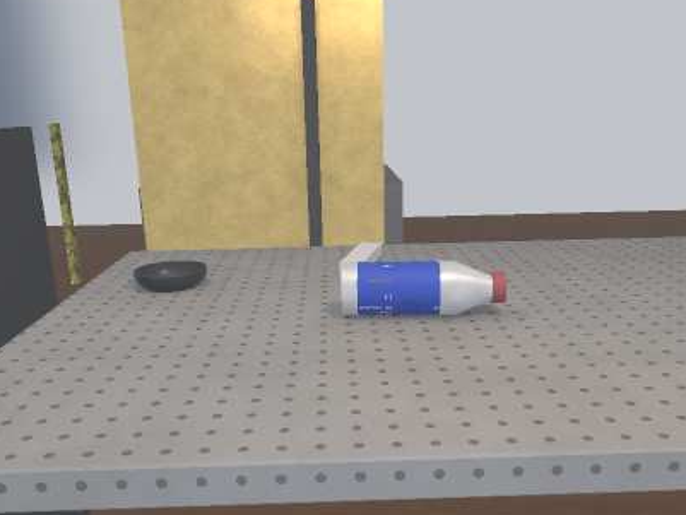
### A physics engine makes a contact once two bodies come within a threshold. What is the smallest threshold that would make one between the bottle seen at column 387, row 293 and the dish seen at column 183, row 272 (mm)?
188 mm

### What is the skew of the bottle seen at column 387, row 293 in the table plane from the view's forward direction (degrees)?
86°

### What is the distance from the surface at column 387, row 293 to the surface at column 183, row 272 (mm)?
311 mm

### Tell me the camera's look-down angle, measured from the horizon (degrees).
13°

